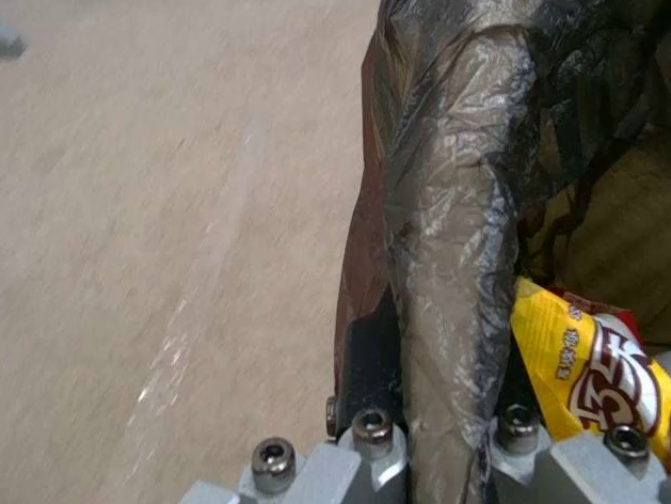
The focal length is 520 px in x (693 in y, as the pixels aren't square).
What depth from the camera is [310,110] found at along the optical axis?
36.17 inches

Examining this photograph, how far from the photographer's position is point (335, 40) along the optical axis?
1.062 meters

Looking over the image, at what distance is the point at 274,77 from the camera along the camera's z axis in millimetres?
1008

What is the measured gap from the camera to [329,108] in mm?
916

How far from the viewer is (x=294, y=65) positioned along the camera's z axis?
1.025m
